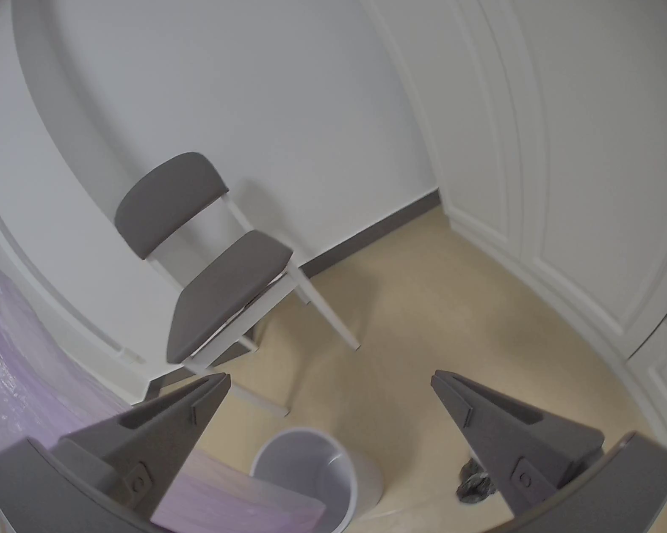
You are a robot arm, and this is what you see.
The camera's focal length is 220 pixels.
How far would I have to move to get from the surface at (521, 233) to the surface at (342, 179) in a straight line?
~69.4 centimetres

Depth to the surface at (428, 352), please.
~58.1 centimetres

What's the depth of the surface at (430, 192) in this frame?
~101.6 centimetres

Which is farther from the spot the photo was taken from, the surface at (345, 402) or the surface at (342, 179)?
the surface at (342, 179)

